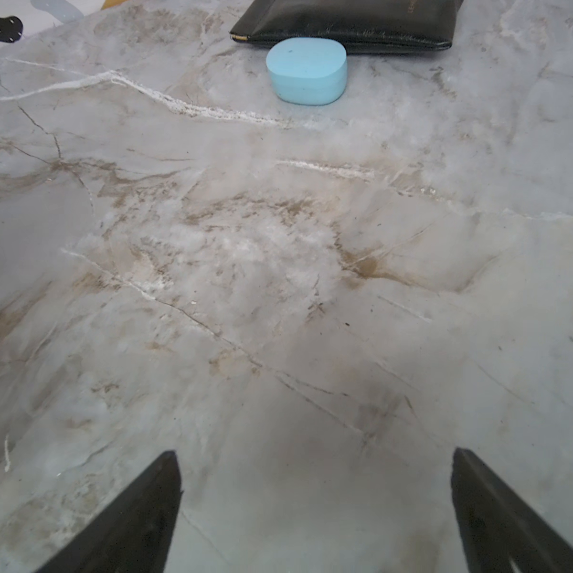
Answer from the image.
How far does the TCP still need to travel forward to reach the level of the black case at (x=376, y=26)? Answer: About 22.1 centimetres
Tell me the sideways offset of the black case relative to the end effector. Answer: 4.0 centimetres right
In the wrist cam, what up/down offset separates the end effector's pointing axis from the black case? Answer: 13.9 centimetres up
